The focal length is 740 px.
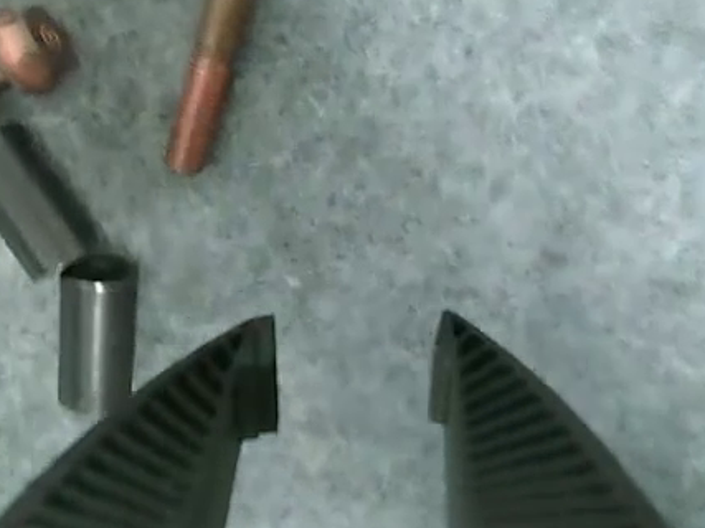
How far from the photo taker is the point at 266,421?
119 millimetres

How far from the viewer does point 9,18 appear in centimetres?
15.1

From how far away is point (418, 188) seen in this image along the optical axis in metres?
0.168

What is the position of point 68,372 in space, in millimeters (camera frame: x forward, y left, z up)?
(175, 67, -25)

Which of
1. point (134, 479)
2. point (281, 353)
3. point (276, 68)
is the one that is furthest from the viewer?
point (281, 353)

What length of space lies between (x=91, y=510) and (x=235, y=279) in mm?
96

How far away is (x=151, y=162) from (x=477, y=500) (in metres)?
0.117

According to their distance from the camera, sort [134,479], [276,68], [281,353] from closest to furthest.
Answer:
[134,479], [276,68], [281,353]

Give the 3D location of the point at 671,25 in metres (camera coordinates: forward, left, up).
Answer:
(0.152, -0.065, 0.048)

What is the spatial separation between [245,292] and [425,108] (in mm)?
62

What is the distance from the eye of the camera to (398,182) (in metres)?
0.168

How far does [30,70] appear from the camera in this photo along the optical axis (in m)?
0.154

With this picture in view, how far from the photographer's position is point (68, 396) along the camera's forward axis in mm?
177

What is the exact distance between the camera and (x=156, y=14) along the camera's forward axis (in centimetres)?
16.2

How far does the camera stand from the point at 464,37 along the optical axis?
157 millimetres

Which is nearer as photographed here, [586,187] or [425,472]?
[586,187]

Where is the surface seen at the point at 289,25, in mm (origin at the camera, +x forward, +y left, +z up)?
(160, 14, 52)

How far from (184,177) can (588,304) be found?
97mm

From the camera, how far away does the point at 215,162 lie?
0.562ft

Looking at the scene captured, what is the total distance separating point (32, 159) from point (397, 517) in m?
0.125

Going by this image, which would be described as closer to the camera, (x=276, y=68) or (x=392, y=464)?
(x=276, y=68)

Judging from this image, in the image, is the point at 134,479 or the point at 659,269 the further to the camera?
the point at 659,269

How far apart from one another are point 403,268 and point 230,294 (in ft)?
0.140
